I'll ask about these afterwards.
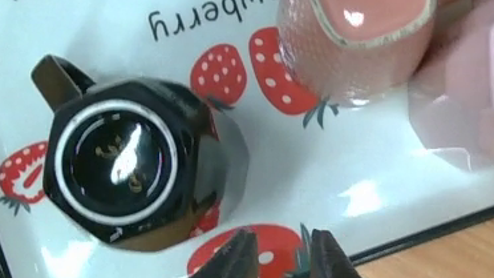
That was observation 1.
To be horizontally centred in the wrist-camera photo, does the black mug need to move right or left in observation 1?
Right.
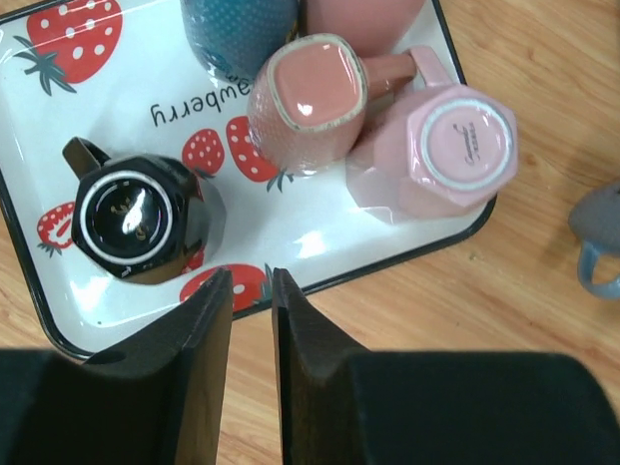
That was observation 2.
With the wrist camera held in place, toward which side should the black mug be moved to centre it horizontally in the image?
Right.
